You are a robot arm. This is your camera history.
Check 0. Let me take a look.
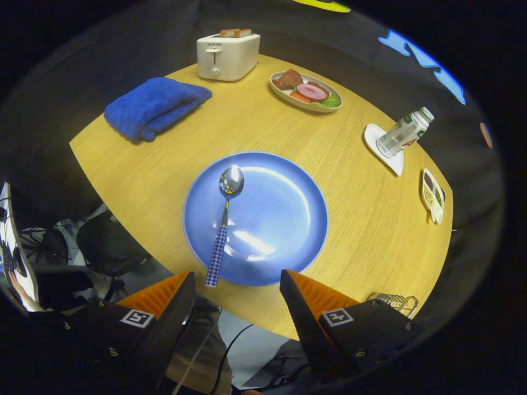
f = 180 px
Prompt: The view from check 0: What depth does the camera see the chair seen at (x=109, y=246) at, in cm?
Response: about 41.4 centimeters

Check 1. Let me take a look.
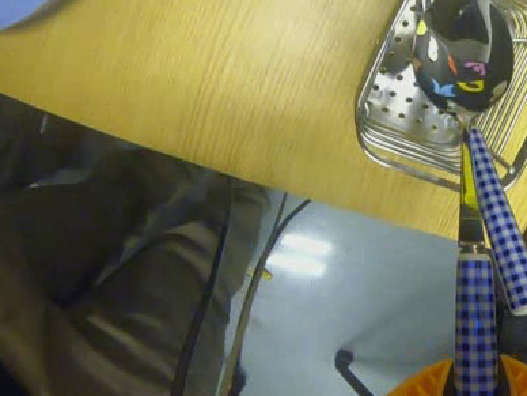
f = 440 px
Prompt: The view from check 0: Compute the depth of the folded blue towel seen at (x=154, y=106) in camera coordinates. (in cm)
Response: about 23.2 centimeters

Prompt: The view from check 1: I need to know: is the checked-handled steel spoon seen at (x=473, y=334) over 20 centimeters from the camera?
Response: no

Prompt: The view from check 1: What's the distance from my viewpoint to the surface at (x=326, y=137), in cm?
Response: about 28.3 centimeters

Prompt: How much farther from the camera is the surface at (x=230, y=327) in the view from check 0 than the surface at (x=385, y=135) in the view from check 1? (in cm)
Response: 50.9 centimeters

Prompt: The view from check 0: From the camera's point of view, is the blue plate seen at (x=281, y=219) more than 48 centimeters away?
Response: no

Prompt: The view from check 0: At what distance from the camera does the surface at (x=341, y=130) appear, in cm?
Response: about 37.2 centimeters

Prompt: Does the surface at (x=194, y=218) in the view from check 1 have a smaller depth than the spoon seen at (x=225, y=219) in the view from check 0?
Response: no

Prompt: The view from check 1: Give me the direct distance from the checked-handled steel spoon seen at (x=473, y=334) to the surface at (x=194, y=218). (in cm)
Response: about 83.5 centimeters

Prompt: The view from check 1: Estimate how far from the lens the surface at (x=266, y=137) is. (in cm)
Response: about 29.0 centimeters

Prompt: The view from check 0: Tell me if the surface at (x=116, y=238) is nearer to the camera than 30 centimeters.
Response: no

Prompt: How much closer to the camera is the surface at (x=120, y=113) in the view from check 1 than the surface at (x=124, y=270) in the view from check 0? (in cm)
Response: 13.0 centimeters

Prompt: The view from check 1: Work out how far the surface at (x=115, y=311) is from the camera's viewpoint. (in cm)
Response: about 49.9 centimeters

